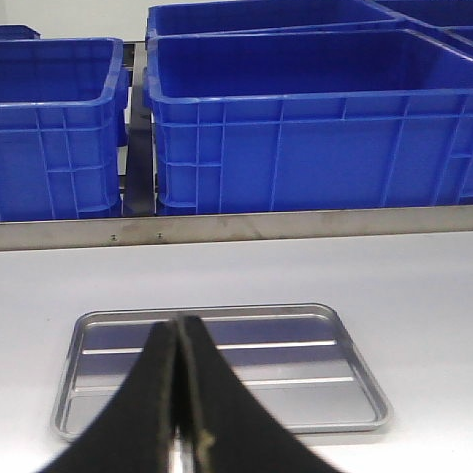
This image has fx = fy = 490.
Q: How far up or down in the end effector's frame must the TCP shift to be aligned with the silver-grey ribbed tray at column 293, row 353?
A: Down: 17.8 cm
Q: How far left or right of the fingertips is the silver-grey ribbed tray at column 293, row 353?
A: Right: 9.9 cm
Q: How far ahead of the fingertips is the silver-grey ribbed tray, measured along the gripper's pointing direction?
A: 25.2 cm
